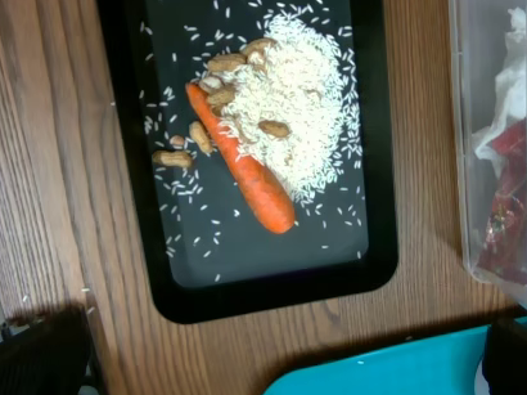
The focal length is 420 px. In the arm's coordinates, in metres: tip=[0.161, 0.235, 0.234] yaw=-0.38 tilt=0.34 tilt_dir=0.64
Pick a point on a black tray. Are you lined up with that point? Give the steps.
Black tray: at (265, 270)
Spot straight below the gripper: (231, 180)
Gap right in the picture ≈ 0.027 m
Gap up in the picture ≈ -0.076 m
Picture right, in the arm's axes = (cos(yaw), sin(yaw)) = (cos(-0.38), sin(-0.38)) = (0.929, -0.371)
Picture up, in the arm's axes = (-sin(yaw), cos(yaw)) = (0.371, 0.929)
Move = gap right * picture right + gap up * picture up = 0.027 * (0.929, -0.371) + (-0.076) * (0.371, 0.929) = (-0.003, -0.081) m
New position = tip + move = (0.161, 0.235) + (-0.003, -0.081) = (0.158, 0.154) m
Distance to move = sqrt((-0.003)^2 + (-0.081)^2) = 0.081 m
Lined up (within 0.02 m)? 0.081 >= 0.02, so no
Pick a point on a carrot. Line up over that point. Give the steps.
Carrot: at (267, 200)
Spot straight below the gripper: (231, 180)
Gap right in the picture ≈ 0.026 m
Gap up in the picture ≈ -0.012 m
Picture right, in the arm's axes = (cos(yaw), sin(yaw)) = (cos(-0.38), sin(-0.38)) = (0.929, -0.371)
Picture up, in the arm's axes = (-sin(yaw), cos(yaw)) = (0.371, 0.929)
Move = gap right * picture right + gap up * picture up = 0.026 * (0.929, -0.371) + (-0.012) * (0.371, 0.929) = (0.020, -0.021) m
New position = tip + move = (0.161, 0.235) + (0.020, -0.021) = (0.181, 0.214) m
Distance to move = sqrt(0.020^2 + (-0.021)^2) = 0.029 m
Lined up before moving (within 0.02 m)? 0.029 >= 0.02, so no
